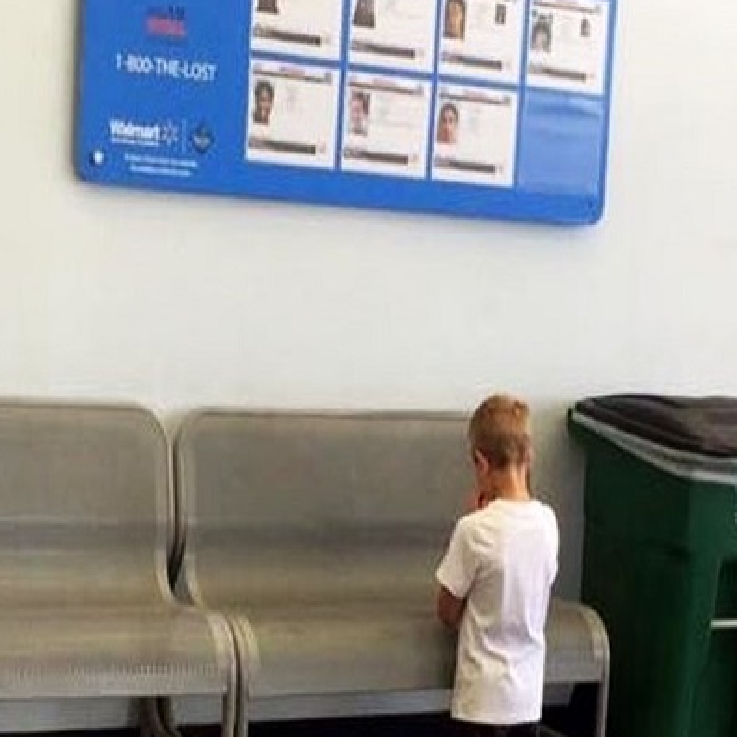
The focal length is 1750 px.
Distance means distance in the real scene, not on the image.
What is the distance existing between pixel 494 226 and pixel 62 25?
3.86 feet

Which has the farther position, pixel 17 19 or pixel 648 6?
pixel 648 6

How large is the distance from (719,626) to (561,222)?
3.47ft

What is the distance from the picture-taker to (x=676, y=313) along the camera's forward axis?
4.55m

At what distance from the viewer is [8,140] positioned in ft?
12.3

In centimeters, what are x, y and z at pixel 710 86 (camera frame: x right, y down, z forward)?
(89, -73, 452)

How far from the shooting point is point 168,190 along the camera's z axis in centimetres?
392

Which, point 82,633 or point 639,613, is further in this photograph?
point 639,613

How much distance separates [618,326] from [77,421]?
1.45 metres

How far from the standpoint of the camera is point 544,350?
4408 mm

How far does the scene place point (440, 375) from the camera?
14.1ft

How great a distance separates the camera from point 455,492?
422 cm

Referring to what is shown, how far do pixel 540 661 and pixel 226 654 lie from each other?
0.68 metres

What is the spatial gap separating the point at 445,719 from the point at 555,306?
106 cm

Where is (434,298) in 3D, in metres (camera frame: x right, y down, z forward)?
(0.16, -0.17, 4.27)

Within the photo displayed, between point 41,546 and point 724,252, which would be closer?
point 41,546

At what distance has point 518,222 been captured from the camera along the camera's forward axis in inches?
171

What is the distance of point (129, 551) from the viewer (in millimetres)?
3862

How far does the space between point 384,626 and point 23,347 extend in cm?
99

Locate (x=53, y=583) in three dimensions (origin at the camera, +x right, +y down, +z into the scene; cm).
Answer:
(-67, 46, 377)

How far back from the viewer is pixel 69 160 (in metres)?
3.82
